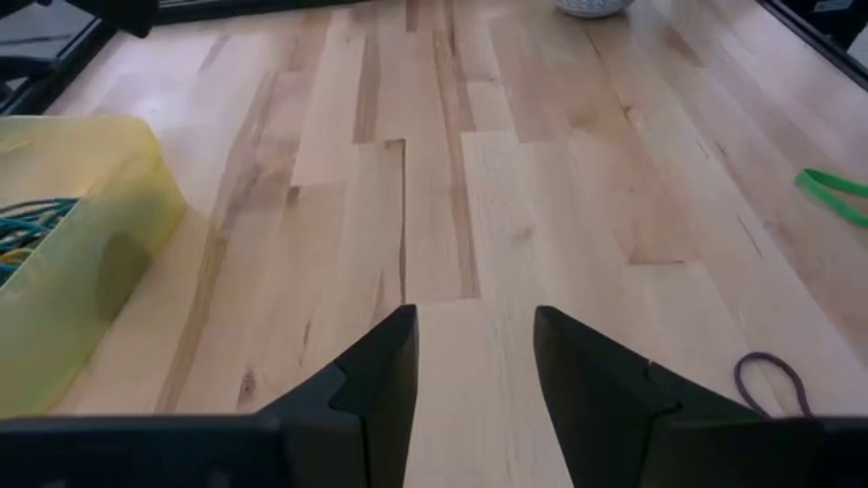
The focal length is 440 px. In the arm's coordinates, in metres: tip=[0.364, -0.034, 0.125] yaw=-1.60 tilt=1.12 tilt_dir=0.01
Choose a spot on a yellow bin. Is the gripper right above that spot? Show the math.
Yellow bin: pixel (88, 157)
Spot straight below the gripper: (479, 476)
Offset right in the image ≈ -0.262 m
Offset up in the image ≈ 0.194 m
Image right, in the arm's axes = (cos(yaw), sin(yaw)) = (cos(-1.60), sin(-1.60)) = (-0.029, -1.000)
Image up, in the arm's axes = (-sin(yaw), cos(yaw)) = (1.000, -0.029)
Move = offset right × image right + offset up × image up = -0.262 × (-0.029, -1.000) + 0.194 × (1.000, -0.029) = (0.202, 0.256) m
Target = tip + move = (0.364, -0.034) + (0.202, 0.256) = (0.566, 0.222) m
Length of the move = √(0.202² + 0.256²) = 0.326 m
Lined up (within 0.02 m)? 0.326 ≥ 0.02, so no
